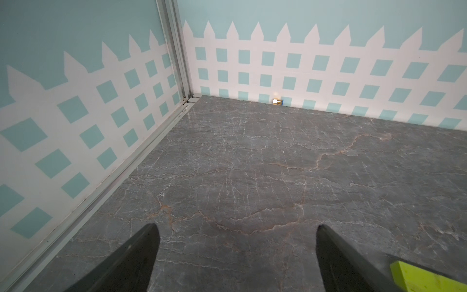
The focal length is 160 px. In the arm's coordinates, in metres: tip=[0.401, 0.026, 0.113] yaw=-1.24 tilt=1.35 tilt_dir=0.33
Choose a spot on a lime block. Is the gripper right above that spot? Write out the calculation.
Lime block: pixel (424, 277)
Spot straight below the gripper: (236, 283)
Error right in the image: about 0.176 m
Error up in the image: about -0.001 m
Image right, in the arm's axes = (cos(yaw), sin(yaw)) = (cos(-1.24), sin(-1.24)) = (0.325, -0.946)
Image up, in the arm's axes = (-sin(yaw), cos(yaw)) = (0.946, 0.325)
Move = error right * image right + error up * image up = 0.176 * (0.325, -0.946) + (-0.001) * (0.946, 0.325) = (0.056, -0.167) m
Target = tip + move = (0.401, 0.026) + (0.056, -0.167) = (0.457, -0.141) m
Distance to move = sqrt(0.056^2 + (-0.167)^2) = 0.176 m
Lined up (within 0.02 m)? 0.176 >= 0.02, so no
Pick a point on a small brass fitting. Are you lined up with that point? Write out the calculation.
Small brass fitting: pixel (275, 101)
Spot straight below the gripper: (236, 283)
Error right in the image: about 0.112 m
Error up in the image: about 0.362 m
Image right, in the arm's axes = (cos(yaw), sin(yaw)) = (cos(-1.24), sin(-1.24)) = (0.325, -0.946)
Image up, in the arm's axes = (-sin(yaw), cos(yaw)) = (0.946, 0.325)
Move = error right * image right + error up * image up = 0.112 * (0.325, -0.946) + 0.362 * (0.946, 0.325) = (0.379, 0.012) m
Target = tip + move = (0.401, 0.026) + (0.379, 0.012) = (0.780, 0.038) m
Distance to move = sqrt(0.379^2 + 0.012^2) = 0.379 m
Lined up (within 0.02 m)? 0.379 >= 0.02, so no
